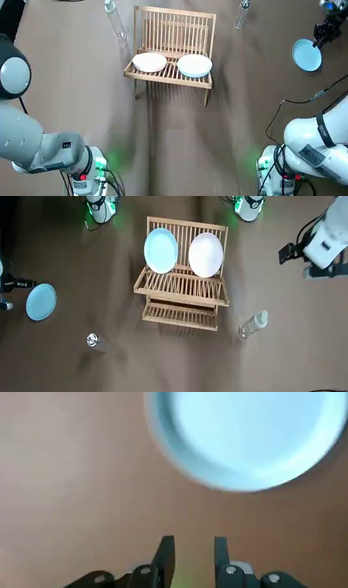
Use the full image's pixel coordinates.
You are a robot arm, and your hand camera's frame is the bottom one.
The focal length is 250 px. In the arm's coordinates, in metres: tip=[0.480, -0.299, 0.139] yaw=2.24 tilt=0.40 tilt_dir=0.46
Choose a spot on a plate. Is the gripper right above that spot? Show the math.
Plate: at (251, 393)
Spot straight below the gripper: (211, 450)
Offset right in the image ≈ 0.039 m
Offset up in the image ≈ 0.062 m
Image right, in the arm's axes = (cos(yaw), sin(yaw)) = (cos(2.24), sin(2.24)) = (-0.620, 0.784)
Image up, in the arm's axes = (-sin(yaw), cos(yaw)) = (-0.784, -0.620)
Move = offset right · image right + offset up · image up = 0.039 · (-0.620, 0.784) + 0.062 · (-0.784, -0.620) = (-0.073, -0.008) m
Goal = tip + move = (0.480, -0.299) + (-0.073, -0.008) = (0.407, -0.307) m
Length of the move = √((-0.073)² + (-0.008)²) = 0.073 m
Lined up (within 0.02 m)? 0.073 ≥ 0.02, so no
